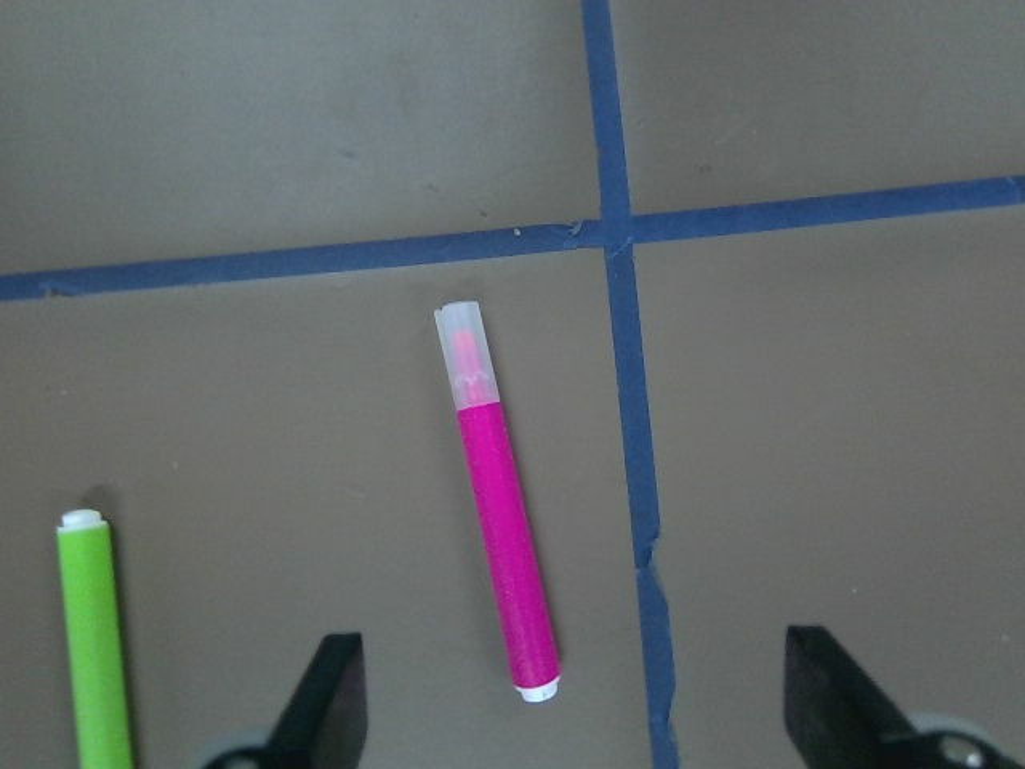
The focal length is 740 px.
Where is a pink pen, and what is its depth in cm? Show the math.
Location: (518, 585)
Edge pixels: (457, 304), (542, 700)
Span in the image = √((542 - 457)² + (700 - 304)²) = 405 px
Real span ≈ 13.4 cm
Depth = focal length · real span / span in the image = 740 · 13.4 / 405 = 24.5 cm
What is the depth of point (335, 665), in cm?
13.2
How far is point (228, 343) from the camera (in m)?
0.26
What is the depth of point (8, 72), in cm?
27.3
